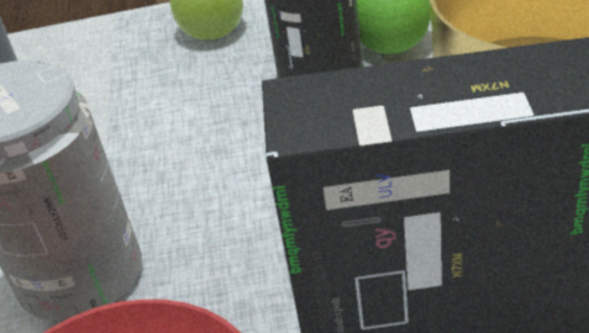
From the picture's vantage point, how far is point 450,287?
0.418 meters

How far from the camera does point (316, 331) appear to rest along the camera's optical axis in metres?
0.433

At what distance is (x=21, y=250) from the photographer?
520mm

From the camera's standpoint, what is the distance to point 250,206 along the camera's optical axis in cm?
63.0

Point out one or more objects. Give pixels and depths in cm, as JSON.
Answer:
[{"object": "jar", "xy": [38, 186], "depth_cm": 49.1}, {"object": "can", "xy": [311, 10], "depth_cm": 65.6}, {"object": "box", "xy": [452, 218], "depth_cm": 38.7}]

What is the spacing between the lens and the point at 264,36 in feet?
2.647

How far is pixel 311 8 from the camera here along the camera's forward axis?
654 millimetres

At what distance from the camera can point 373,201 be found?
14.85 inches

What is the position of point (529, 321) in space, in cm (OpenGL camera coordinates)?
(12.4, -8.2, -44.0)

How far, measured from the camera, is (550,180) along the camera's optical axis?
37.6cm
